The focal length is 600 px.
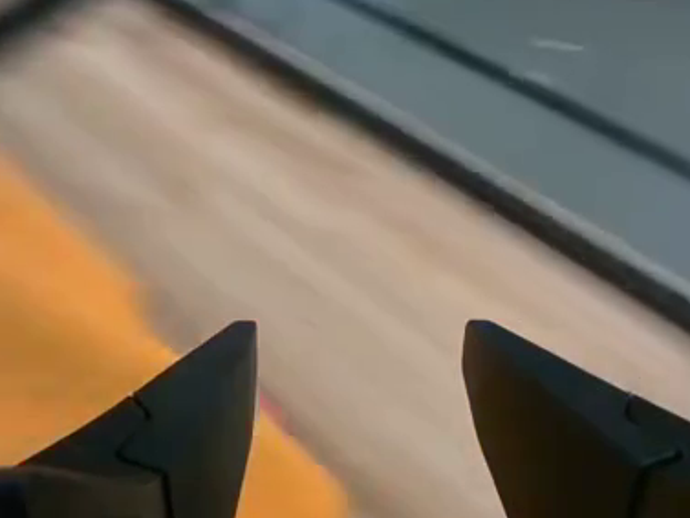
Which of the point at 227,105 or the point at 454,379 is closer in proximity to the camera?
the point at 454,379

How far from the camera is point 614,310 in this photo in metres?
0.48

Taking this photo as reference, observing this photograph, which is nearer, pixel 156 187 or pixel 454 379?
pixel 454 379

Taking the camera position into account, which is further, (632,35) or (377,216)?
(632,35)

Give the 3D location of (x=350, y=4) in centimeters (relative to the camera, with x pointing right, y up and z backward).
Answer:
(1.6, 86.6, -199.1)

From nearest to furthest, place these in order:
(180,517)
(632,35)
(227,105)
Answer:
(180,517) → (227,105) → (632,35)

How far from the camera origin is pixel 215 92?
61.3 centimetres

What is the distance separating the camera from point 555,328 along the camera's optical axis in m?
0.48

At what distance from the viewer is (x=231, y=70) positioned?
0.63m

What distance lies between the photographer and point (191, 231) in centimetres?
52.4

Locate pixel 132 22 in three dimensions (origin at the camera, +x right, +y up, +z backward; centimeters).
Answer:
(-25.1, 27.8, -67.5)

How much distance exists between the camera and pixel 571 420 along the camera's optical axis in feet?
0.25

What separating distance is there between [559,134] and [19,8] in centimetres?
141.1

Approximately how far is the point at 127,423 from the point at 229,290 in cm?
43.4

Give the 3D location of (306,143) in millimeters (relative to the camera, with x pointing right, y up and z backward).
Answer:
(-39, 113, -576)

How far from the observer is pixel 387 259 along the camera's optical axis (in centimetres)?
51.0

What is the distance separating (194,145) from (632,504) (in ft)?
1.83

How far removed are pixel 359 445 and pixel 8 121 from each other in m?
0.48

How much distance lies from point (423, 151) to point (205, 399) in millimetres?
504

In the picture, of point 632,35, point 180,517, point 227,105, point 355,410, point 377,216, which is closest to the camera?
point 180,517

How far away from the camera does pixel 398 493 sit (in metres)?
0.41

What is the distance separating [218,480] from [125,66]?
645mm

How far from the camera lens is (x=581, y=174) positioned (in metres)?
1.61
